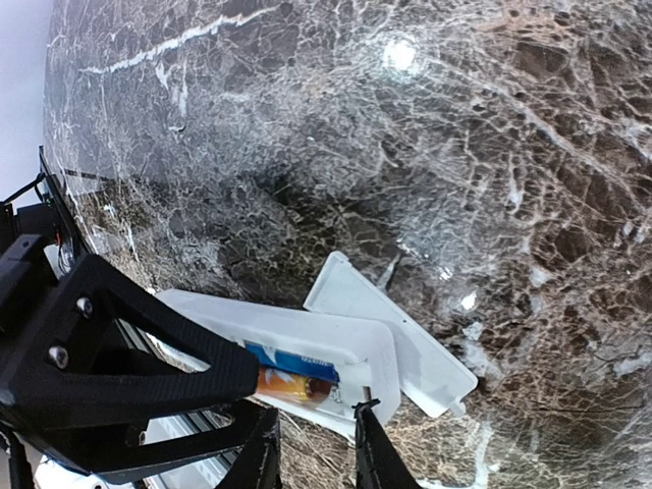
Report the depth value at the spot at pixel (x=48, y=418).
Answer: ~0.074 m.
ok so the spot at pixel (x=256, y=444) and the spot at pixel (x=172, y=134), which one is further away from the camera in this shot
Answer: The spot at pixel (x=172, y=134).
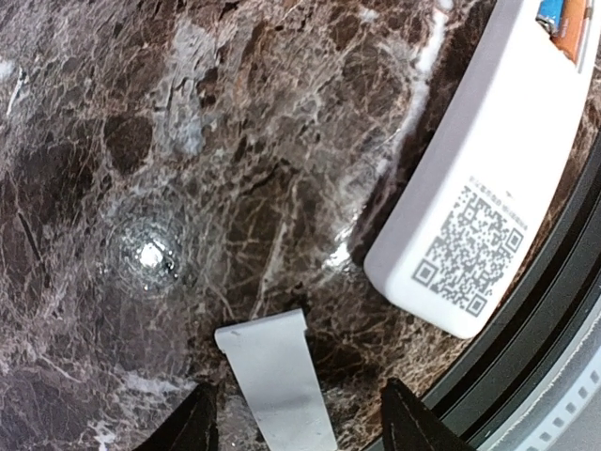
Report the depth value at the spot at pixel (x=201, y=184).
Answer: ~0.084 m.
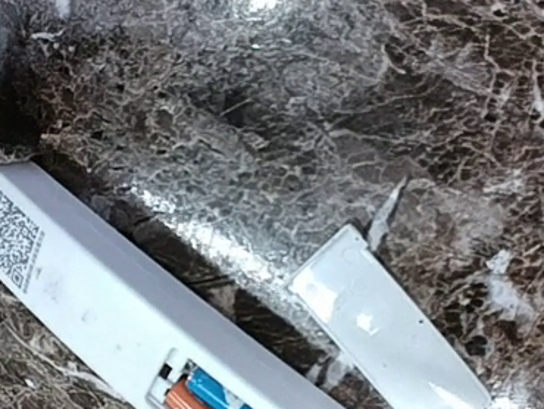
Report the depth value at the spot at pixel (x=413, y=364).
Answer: ~0.124 m.
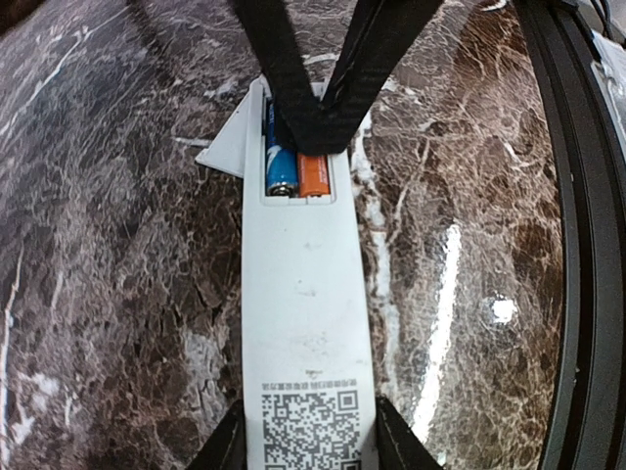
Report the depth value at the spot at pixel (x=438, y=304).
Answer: ~0.109 m.
